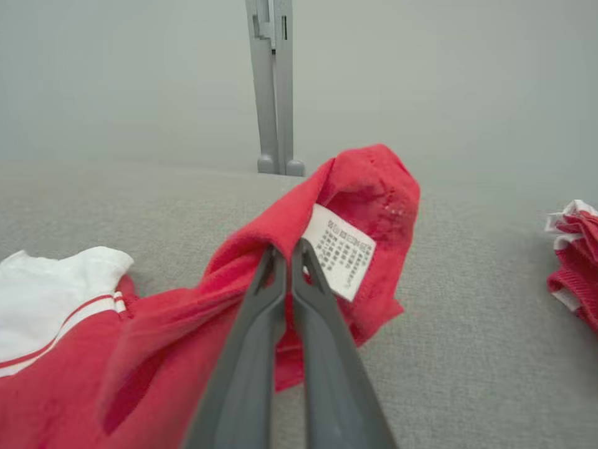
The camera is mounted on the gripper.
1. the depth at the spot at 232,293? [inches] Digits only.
3.8
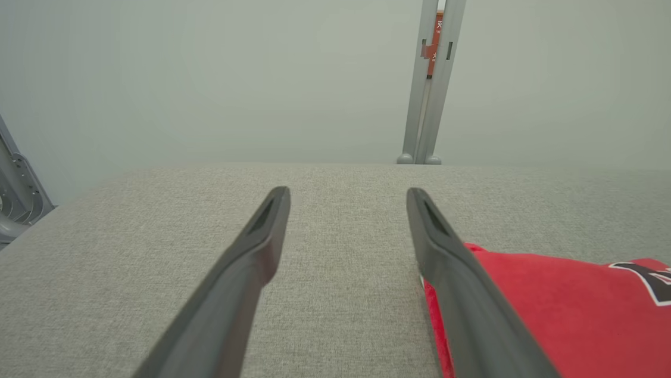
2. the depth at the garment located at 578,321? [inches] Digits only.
6.5
